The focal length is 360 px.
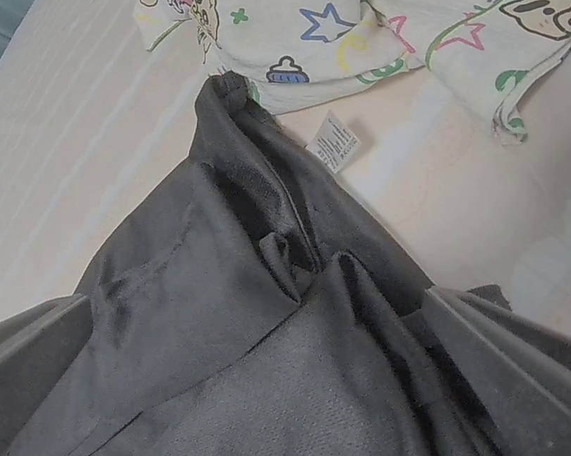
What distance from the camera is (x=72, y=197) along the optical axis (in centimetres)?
32.2

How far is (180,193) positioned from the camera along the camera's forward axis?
19.9cm

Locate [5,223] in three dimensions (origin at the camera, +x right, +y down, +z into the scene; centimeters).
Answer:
(-38.5, 1.7, 43.4)

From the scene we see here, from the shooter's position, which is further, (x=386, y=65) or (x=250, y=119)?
(x=250, y=119)

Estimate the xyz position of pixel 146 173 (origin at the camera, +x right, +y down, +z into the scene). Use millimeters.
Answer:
(-102, -37, 256)

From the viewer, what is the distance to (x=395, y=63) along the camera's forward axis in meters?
0.14

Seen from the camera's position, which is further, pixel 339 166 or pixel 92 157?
pixel 92 157

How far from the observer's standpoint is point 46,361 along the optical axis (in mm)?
75

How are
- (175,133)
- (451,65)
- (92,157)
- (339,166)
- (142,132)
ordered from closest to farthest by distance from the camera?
(451,65), (339,166), (175,133), (142,132), (92,157)

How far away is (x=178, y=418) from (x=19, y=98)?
685 mm

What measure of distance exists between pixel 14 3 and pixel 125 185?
1.48 metres

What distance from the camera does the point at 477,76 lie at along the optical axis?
11.3 cm

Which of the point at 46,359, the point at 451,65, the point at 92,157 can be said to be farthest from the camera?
the point at 92,157

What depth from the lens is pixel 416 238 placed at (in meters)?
0.14

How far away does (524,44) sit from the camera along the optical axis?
11.1 centimetres

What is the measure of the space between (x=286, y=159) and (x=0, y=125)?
770 mm

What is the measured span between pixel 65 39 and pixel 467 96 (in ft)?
1.98

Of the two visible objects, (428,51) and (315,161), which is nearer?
(428,51)

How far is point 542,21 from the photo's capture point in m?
0.11

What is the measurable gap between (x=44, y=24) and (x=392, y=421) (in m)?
0.91

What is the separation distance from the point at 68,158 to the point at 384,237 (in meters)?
0.34

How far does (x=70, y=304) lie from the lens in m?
0.09

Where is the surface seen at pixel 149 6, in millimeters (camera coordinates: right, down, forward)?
(-125, -197, 276)
